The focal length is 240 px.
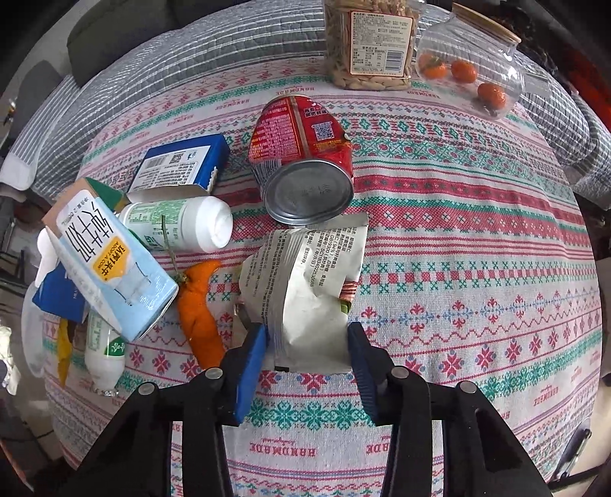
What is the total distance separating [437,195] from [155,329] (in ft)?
0.76

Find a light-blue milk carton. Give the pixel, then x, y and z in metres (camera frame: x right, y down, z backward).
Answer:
(111, 260), at (-0.122, -0.005, -0.109)

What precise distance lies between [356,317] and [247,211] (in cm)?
10.3

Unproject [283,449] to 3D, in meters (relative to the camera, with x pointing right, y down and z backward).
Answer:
(-0.014, 0.109, -0.112)

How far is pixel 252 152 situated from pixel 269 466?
19.4cm

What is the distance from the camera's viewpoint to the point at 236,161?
0.18 metres

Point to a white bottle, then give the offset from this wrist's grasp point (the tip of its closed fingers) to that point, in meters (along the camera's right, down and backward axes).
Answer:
[183,226], offset (-0.076, -0.062, 0.001)

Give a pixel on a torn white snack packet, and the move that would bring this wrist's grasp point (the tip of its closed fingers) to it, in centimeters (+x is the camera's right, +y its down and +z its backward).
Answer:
[306, 283], offset (-0.2, -2.9, 0.7)

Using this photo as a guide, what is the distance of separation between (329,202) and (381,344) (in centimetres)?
8.5

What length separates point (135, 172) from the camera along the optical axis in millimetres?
199

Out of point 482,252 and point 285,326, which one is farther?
point 482,252

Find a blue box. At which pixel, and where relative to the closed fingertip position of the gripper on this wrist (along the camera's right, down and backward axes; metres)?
[180,164], offset (-0.100, -0.117, -0.022)

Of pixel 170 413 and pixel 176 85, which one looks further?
pixel 176 85

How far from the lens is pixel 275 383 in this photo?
0.411 feet

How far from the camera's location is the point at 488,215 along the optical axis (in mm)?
139

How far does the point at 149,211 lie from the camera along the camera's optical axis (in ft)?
0.44

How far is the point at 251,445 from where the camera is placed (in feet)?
0.37

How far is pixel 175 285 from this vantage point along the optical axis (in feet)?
0.41

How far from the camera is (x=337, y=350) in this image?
110 millimetres

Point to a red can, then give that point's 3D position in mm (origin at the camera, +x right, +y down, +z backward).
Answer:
[302,153], at (-3, -63, -119)

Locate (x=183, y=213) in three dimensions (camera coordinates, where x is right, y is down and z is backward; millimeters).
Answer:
(-77, -34, -128)

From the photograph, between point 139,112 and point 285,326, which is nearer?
point 285,326
